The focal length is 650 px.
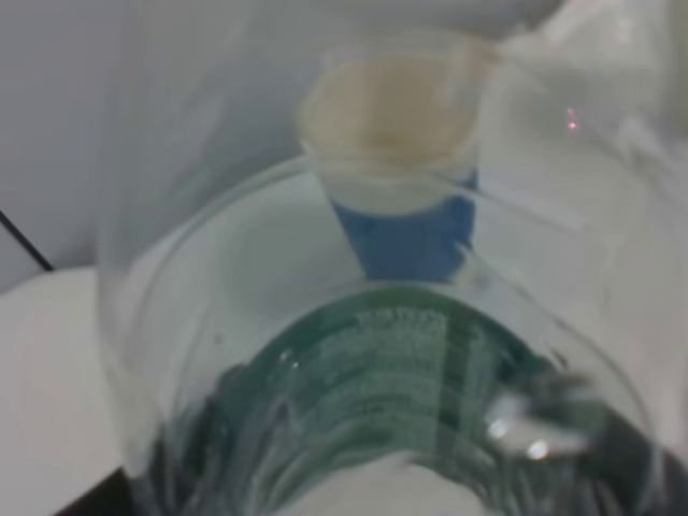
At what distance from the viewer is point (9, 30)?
31.3cm

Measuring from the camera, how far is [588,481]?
0.08 meters

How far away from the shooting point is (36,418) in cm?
27.2

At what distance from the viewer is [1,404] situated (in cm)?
27.1

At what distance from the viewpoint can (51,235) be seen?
0.37 metres

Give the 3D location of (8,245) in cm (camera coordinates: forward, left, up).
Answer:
(35.8, 18.6, 0.9)

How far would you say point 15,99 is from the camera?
33.3 centimetres

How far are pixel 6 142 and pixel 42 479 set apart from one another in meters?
0.18

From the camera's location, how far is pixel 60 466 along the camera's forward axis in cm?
25.8

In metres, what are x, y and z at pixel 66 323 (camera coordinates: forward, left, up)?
(0.314, 0.136, -0.029)

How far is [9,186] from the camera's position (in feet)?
1.18

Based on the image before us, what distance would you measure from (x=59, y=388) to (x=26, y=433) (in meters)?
0.03

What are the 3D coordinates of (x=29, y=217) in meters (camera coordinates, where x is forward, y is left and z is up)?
(0.365, 0.178, 0.025)

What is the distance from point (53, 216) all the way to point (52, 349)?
96 millimetres

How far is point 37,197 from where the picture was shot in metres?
0.36
